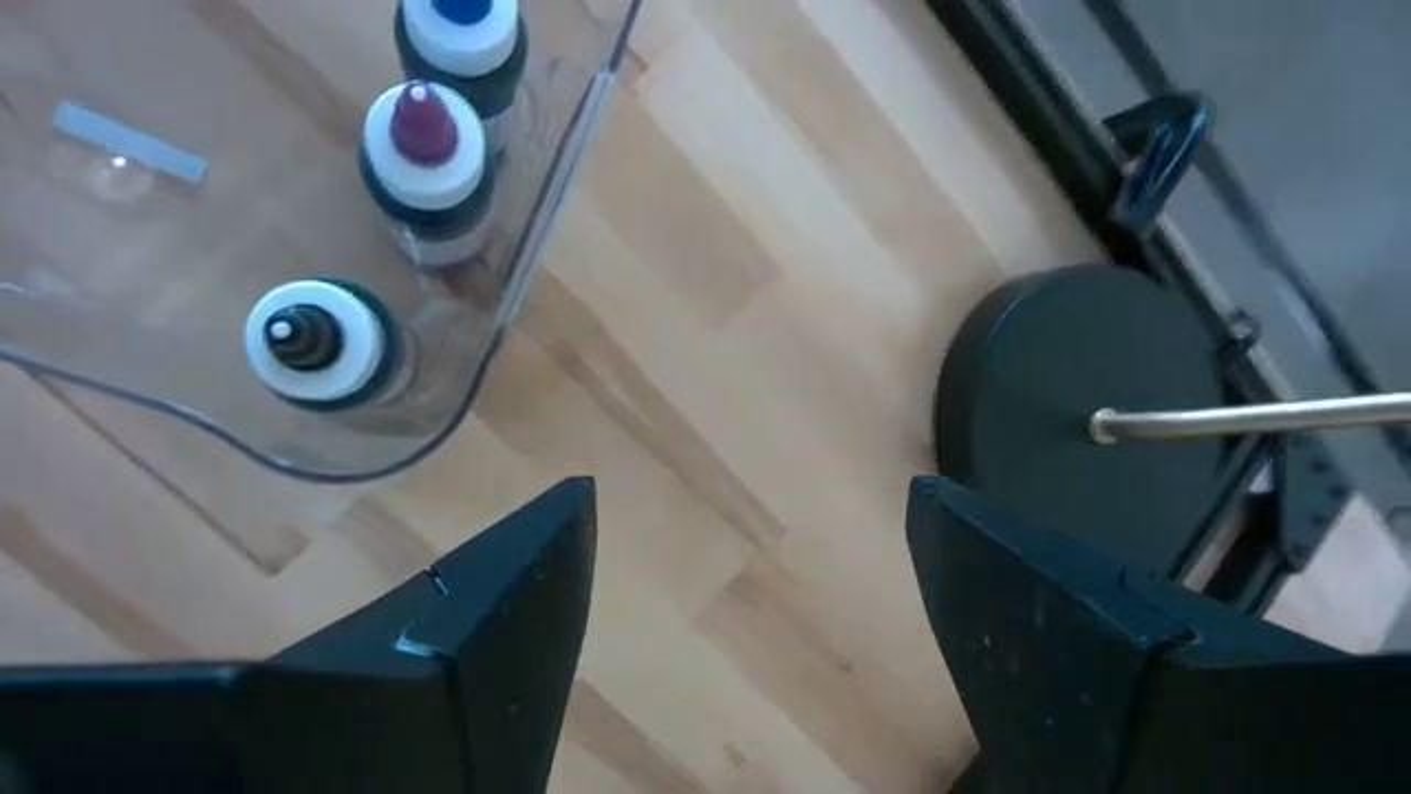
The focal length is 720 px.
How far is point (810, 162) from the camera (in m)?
0.310
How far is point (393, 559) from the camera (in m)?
0.259
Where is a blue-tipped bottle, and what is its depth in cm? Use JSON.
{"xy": [464, 40], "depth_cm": 17.7}
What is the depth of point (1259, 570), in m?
0.373
